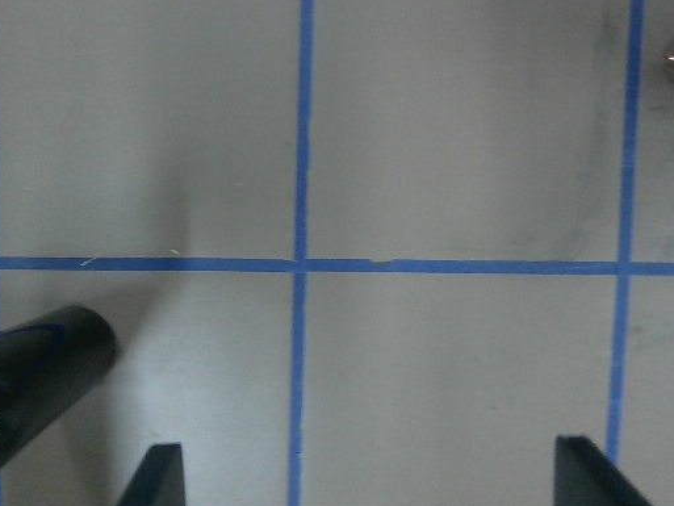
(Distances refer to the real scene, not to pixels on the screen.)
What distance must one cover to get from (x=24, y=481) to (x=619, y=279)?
0.491m

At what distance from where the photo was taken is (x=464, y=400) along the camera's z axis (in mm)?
476

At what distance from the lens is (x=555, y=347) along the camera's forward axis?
470 millimetres

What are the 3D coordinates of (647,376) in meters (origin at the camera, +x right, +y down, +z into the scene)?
(0.237, 0.094, 0.472)

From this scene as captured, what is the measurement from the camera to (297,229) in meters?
0.461

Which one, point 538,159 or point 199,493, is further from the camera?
point 199,493

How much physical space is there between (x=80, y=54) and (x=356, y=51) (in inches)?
8.19

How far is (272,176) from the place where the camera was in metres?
0.457

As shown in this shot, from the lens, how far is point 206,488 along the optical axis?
48.6cm

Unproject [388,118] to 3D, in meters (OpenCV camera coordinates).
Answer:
(0.038, -0.100, 0.451)

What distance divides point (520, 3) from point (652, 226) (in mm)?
193

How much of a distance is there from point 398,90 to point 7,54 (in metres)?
0.298

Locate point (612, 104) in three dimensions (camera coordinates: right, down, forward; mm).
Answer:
(204, -110, 448)

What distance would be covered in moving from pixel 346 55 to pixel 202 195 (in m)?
0.150

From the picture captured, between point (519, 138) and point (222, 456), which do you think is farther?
point (222, 456)

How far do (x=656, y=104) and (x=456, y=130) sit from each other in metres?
0.148

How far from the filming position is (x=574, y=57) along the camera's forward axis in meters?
0.445

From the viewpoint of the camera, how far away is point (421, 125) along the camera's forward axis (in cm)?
45.2

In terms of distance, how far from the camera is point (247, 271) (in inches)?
18.32

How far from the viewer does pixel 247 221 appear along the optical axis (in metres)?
0.461
